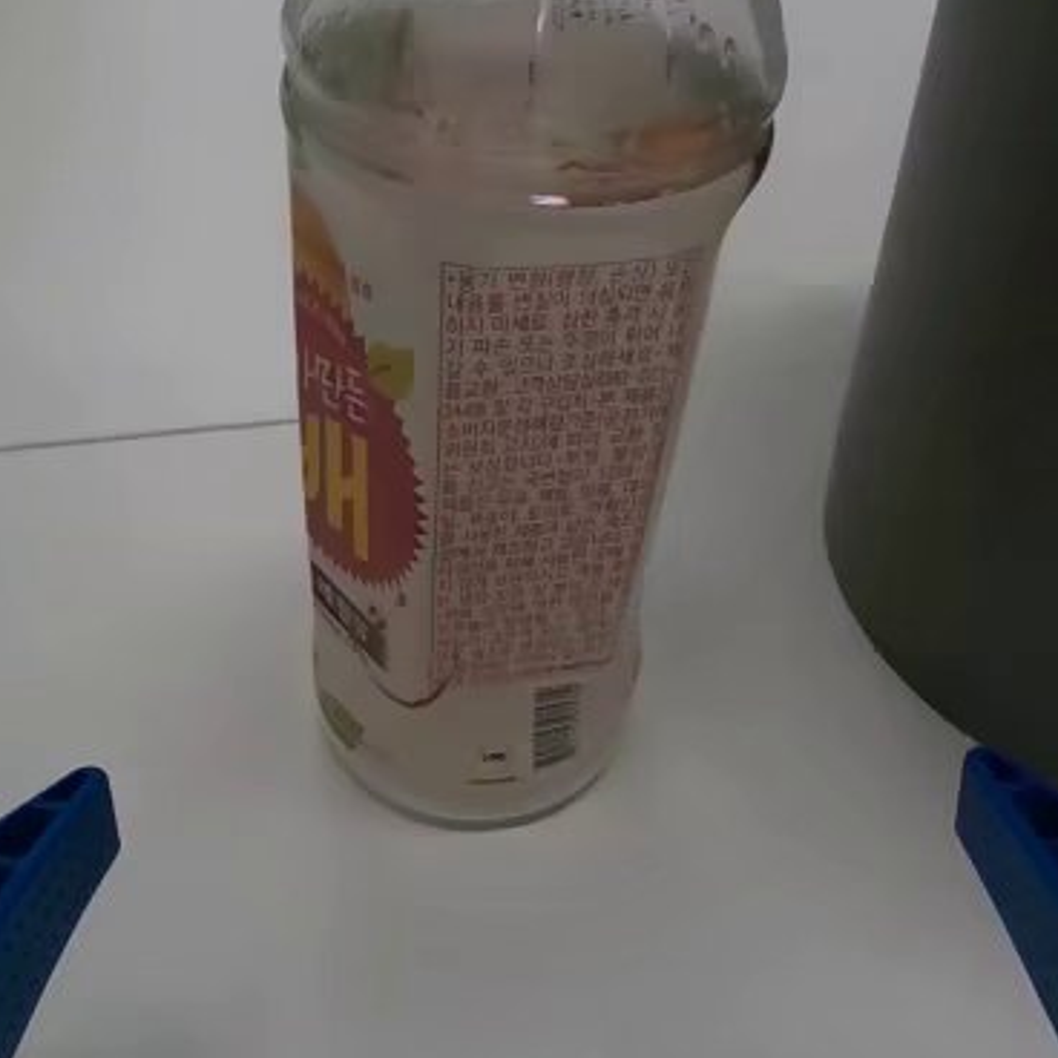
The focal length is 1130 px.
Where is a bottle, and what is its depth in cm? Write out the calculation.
Pixel: (527, 297)
Edges: (288, 188), (751, 188)
Span in the image = 751 - 288 = 463 px
True span ~ 6.1 cm
Distance = focal length * true span / span in the image = 1130 * 6.1 / 463 = 14.9 cm
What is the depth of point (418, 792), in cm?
21.9
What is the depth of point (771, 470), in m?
0.316
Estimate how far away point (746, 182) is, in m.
0.148
